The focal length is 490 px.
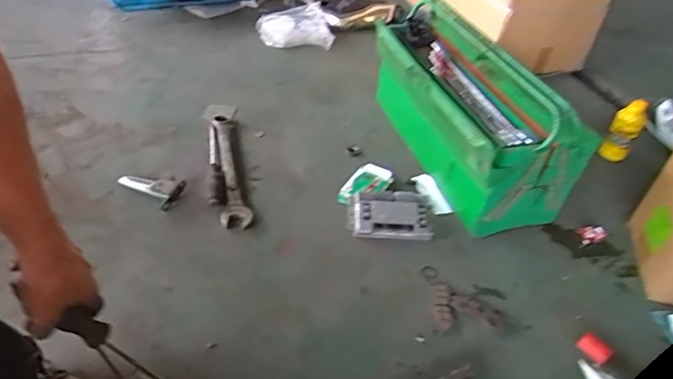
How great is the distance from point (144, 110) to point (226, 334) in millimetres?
726

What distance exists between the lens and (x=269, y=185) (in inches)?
42.36

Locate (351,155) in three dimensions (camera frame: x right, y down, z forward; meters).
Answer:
(0.035, -0.082, 1.160)

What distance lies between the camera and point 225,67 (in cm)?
146.7

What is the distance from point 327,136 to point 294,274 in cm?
43.7

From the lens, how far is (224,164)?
1089mm

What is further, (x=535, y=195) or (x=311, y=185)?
(x=311, y=185)

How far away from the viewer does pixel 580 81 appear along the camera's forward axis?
63.04 inches

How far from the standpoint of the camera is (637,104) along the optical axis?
116.6cm

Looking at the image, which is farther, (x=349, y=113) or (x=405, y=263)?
(x=349, y=113)

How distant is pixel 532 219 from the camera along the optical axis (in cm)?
99.4

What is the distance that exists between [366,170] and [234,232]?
32.3 centimetres

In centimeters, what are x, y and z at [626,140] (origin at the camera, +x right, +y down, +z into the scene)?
(71.7, -12.2, 120.2)

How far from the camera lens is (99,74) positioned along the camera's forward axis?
136.4 cm

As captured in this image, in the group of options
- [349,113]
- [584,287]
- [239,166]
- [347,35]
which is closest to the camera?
[584,287]

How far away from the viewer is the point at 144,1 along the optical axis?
5.384ft

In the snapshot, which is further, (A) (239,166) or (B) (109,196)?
(A) (239,166)

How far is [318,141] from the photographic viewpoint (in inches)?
46.99

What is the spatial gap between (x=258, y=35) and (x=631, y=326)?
50.20 inches

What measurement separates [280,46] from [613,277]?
3.741ft

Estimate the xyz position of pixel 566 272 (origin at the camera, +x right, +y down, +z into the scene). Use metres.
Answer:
(0.440, 0.158, 0.930)

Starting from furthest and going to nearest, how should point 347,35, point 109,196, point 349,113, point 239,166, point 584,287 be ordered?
point 347,35 → point 349,113 → point 239,166 → point 109,196 → point 584,287

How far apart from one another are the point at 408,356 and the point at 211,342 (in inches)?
12.38
